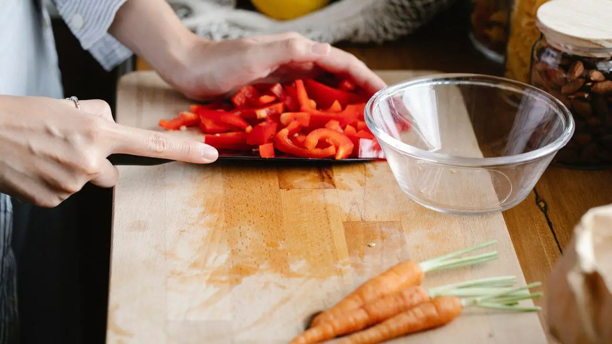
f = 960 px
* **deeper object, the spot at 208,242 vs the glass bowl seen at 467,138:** The glass bowl seen at 467,138.
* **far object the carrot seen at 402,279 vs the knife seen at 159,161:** The knife.
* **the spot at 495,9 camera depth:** 97.4 centimetres.
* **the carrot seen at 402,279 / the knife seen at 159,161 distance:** 23.8 centimetres.
